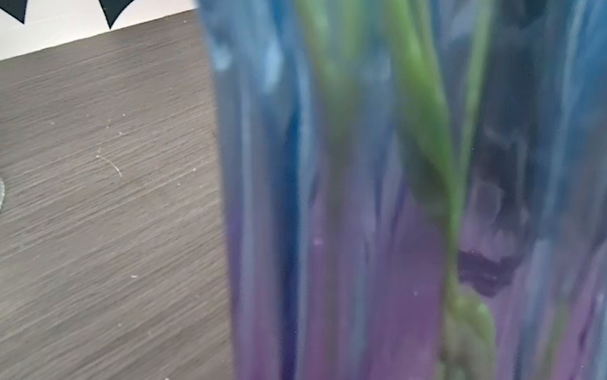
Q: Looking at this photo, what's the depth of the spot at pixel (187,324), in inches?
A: Approximately 9 inches.
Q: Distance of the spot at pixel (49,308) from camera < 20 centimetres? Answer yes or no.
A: No
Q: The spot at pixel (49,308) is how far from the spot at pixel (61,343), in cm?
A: Roughly 2 centimetres.
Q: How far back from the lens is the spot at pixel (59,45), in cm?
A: I'd say 45 centimetres.
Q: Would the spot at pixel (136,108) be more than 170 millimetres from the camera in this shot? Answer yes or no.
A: Yes
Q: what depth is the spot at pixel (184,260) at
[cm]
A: Approximately 26 centimetres.
